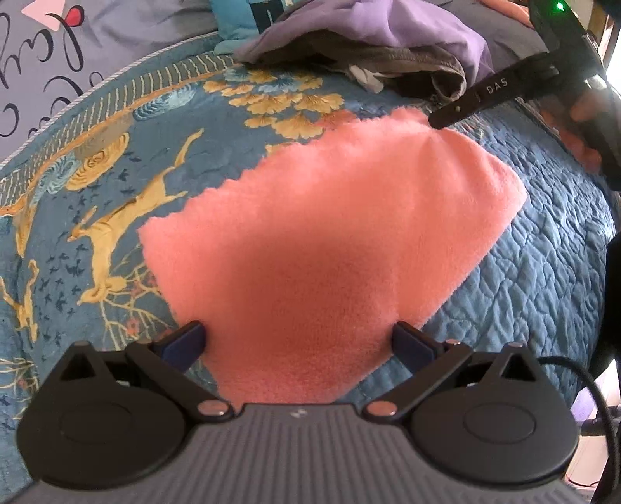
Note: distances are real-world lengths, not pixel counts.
- the spot at column 387, row 336 to the spot at column 321, row 60 straight line: 36.7cm
- the spot at column 339, row 233 to the spot at column 243, row 100 straight line: 22.0cm
- the spot at column 516, row 148 to the spot at column 356, row 143 straight line: 25.0cm
